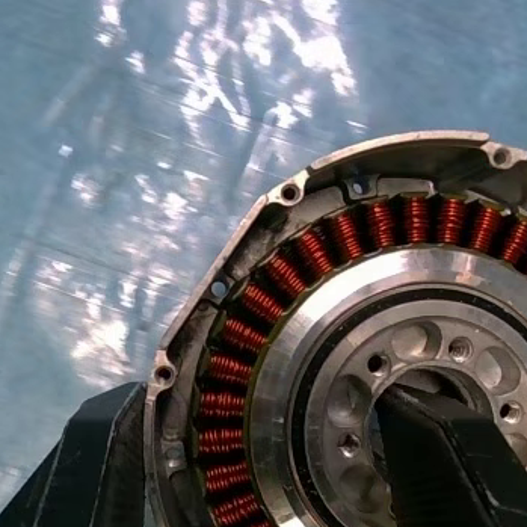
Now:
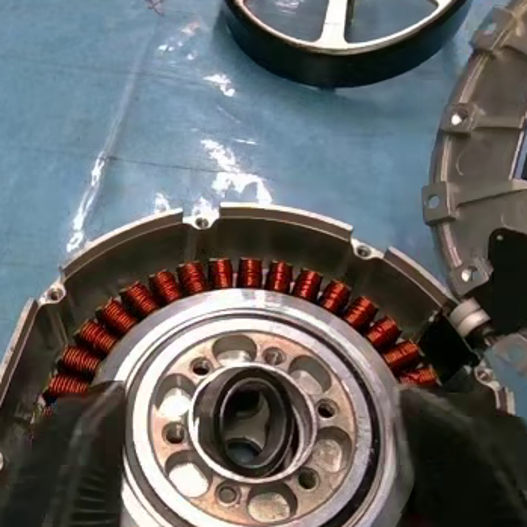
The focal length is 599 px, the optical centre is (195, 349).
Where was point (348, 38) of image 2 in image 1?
out of view
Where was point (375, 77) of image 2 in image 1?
out of view
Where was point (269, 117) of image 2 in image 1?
out of view
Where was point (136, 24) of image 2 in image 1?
out of view
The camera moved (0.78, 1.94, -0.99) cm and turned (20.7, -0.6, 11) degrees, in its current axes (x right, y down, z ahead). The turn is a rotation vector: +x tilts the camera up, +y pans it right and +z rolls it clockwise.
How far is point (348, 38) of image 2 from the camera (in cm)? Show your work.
Match in image 1: out of view, so can't triangulate
Depth by eye ≈ 19.4 cm
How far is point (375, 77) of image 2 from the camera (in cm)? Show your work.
Match in image 1: out of view, so can't triangulate
Depth by eye ≈ 19.0 cm
